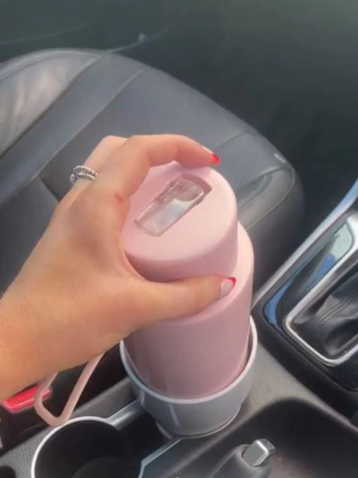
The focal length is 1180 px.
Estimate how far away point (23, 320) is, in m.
0.728
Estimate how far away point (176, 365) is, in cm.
81.7
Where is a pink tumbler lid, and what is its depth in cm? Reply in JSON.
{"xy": [182, 224], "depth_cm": 75.0}
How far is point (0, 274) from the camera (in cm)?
111.7
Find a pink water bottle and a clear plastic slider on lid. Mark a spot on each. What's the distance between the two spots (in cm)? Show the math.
Pink water bottle: at (181, 251), depth ~ 73.7 cm
Clear plastic slider on lid: at (172, 204), depth ~ 76.9 cm
Gap across the image ~ 3.0 cm
Depth gap = 76.9 - 73.7 = 3.2 cm
Distance = sqrt(gap across the image**2 + depth gap**2) = sqrt(3.0**2 + 3.2**2) = 4.4 cm
